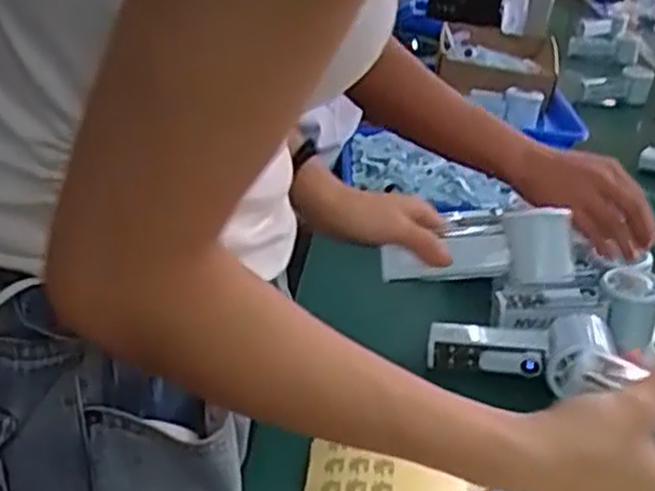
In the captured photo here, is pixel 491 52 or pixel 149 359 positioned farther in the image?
pixel 491 52

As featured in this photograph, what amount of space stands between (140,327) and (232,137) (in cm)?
9.3

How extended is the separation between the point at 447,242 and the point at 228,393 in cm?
30.8

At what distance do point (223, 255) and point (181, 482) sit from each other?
16.3 cm

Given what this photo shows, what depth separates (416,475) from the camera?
52.0cm

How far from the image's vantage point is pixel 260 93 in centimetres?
30.3

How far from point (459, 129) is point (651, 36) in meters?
1.648

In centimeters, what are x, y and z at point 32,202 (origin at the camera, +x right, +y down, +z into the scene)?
(-14.0, -2.0, 38.0)

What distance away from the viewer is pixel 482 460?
1.165ft

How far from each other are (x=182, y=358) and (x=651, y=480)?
223 millimetres

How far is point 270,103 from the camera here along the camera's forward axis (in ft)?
1.004

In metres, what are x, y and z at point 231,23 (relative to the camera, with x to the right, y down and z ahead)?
(-0.034, -0.079, 0.280)

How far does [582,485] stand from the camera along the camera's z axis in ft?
1.171

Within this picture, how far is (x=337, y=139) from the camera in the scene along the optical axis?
955 mm

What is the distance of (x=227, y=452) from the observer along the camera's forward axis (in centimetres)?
42.5

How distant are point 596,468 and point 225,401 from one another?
0.171 m

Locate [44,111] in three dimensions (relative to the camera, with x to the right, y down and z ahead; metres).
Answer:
(-0.126, -0.060, 0.356)

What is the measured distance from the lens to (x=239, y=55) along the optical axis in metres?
0.291

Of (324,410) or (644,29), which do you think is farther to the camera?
(644,29)

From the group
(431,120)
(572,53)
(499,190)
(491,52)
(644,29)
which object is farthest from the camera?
(644,29)

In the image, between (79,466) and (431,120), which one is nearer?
(79,466)

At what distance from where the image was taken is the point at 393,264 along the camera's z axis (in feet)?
1.995

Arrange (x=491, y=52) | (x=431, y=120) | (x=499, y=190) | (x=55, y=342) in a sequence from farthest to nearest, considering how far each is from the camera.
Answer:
1. (x=491, y=52)
2. (x=499, y=190)
3. (x=431, y=120)
4. (x=55, y=342)
